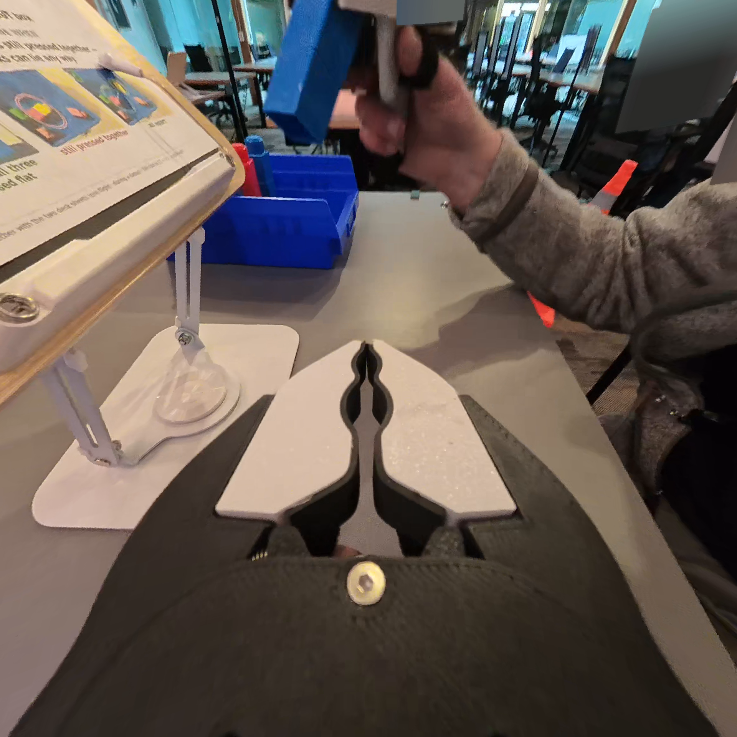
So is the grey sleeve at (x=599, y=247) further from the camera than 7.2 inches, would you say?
yep

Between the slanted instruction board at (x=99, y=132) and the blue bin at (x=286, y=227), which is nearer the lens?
I'd say the slanted instruction board.

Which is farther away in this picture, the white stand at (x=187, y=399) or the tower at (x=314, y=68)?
The white stand is more distant.

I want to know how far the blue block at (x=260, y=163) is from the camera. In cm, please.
I'd say 48.4 centimetres.

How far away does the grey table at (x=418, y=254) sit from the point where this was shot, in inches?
19.8 inches.

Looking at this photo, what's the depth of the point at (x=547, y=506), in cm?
I'd estimate 6.4 centimetres.

